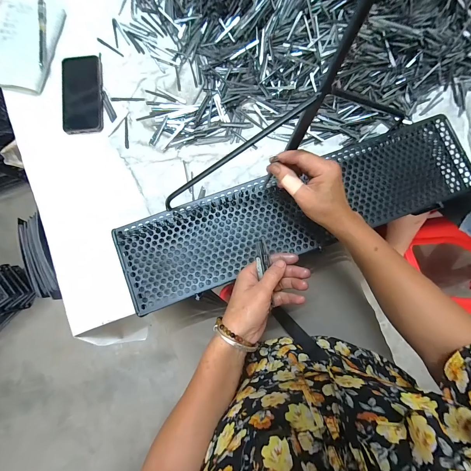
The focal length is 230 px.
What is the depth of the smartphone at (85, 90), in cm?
47.8
